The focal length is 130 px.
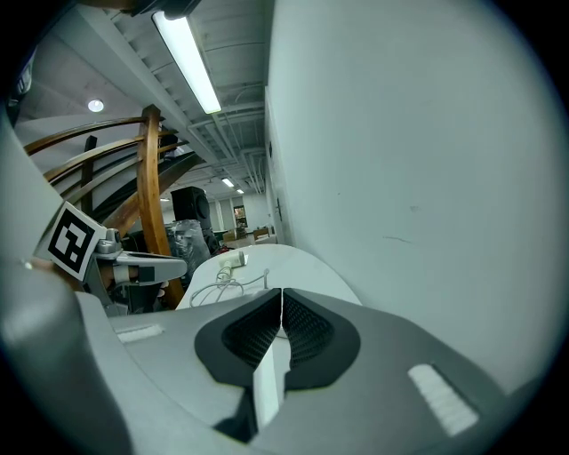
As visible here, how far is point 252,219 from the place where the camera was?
13.909 feet

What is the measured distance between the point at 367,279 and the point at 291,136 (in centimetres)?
68.9

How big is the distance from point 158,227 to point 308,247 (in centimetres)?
127.0

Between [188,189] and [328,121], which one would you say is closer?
[328,121]

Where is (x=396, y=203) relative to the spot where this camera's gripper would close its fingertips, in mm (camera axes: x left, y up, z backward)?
(-181, 83, -62)

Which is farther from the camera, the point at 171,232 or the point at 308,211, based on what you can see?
the point at 171,232

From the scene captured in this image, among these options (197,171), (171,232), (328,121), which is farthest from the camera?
(197,171)

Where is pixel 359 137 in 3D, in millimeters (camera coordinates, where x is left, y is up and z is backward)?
(-145, 163, -208)

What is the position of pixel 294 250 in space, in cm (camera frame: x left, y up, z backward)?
(-6.6, -14.4, -71.9)

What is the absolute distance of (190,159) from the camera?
187.4cm

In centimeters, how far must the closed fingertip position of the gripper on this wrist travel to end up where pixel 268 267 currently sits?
47.4

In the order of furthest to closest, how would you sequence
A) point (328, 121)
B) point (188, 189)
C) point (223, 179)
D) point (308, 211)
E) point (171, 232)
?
point (223, 179) → point (188, 189) → point (171, 232) → point (308, 211) → point (328, 121)

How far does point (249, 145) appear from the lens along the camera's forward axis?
2.321 metres

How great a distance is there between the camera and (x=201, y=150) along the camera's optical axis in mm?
1998

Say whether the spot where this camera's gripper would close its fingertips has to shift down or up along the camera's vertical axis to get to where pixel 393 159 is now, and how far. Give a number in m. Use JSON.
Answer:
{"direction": "up", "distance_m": 0.148}

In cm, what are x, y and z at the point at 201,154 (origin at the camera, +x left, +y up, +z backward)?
(150.2, 128.9, -212.0)

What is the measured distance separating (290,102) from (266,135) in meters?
1.348

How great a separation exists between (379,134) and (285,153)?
0.719m

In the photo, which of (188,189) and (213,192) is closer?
(188,189)

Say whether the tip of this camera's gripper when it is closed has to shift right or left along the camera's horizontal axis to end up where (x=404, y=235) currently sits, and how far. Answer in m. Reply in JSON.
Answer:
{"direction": "right", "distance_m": 0.191}

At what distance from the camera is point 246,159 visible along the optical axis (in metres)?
2.626

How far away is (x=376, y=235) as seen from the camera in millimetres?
225

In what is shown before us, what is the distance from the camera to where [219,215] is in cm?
410.8

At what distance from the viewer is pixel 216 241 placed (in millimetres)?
2740

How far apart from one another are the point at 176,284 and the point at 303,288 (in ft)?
4.484

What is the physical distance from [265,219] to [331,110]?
407.2 cm

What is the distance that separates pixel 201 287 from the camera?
450 mm
